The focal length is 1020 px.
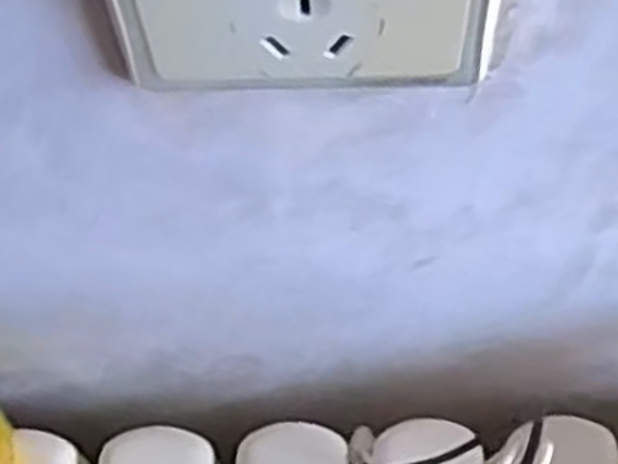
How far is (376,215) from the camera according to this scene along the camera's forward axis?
1.057ft

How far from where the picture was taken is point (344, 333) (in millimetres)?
421

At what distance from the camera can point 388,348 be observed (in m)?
0.432

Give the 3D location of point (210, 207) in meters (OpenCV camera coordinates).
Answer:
(-0.030, -0.008, 0.317)

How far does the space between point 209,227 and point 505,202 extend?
9.4 centimetres

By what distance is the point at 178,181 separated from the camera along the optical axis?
0.992ft

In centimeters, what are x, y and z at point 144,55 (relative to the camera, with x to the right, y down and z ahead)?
(-3.7, -4.0, 23.0)

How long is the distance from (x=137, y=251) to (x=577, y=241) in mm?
149

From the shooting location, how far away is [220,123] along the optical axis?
274 millimetres

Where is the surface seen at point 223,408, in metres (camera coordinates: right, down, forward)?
(-0.041, 0.085, 0.494)

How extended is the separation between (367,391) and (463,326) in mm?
78

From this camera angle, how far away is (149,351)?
438mm

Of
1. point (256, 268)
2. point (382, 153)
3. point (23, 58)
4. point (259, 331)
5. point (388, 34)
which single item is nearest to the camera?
point (388, 34)

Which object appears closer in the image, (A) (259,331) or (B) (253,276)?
(B) (253,276)

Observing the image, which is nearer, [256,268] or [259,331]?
[256,268]

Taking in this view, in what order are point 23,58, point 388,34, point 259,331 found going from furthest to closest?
point 259,331
point 23,58
point 388,34

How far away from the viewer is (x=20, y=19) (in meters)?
0.231

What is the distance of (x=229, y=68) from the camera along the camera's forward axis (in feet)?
0.766

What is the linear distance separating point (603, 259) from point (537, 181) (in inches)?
2.67

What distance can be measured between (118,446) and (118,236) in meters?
0.134

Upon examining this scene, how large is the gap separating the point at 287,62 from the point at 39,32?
0.057 meters

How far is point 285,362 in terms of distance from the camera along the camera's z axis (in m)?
0.455

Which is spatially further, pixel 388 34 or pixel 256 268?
pixel 256 268
